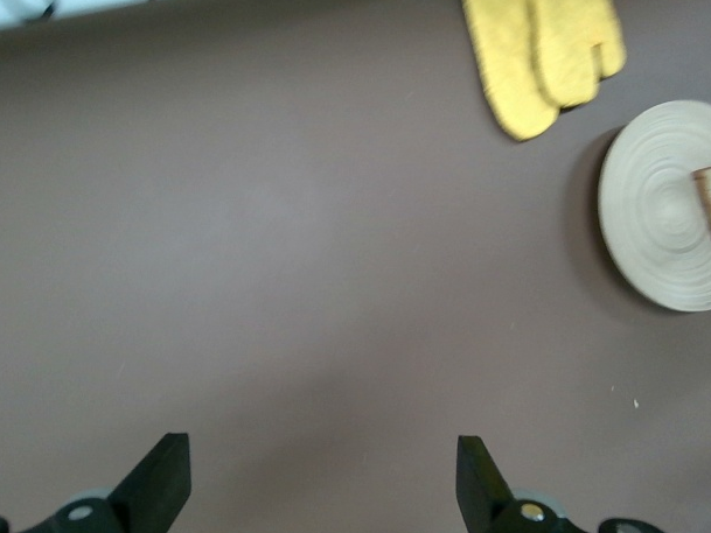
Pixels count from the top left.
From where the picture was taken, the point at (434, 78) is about 23 in away.
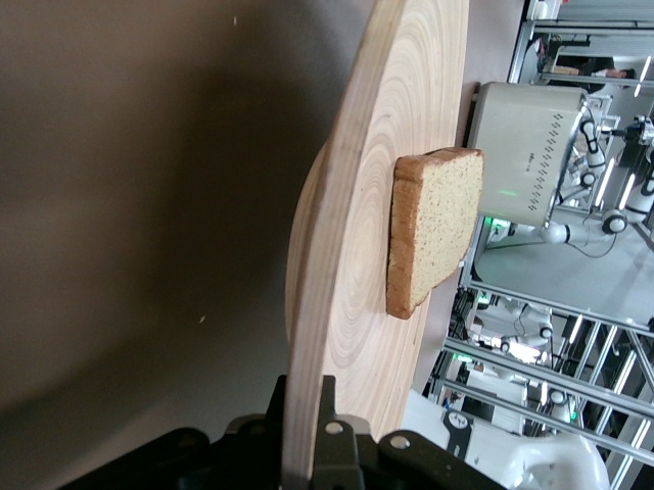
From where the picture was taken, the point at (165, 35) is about 5 in away.
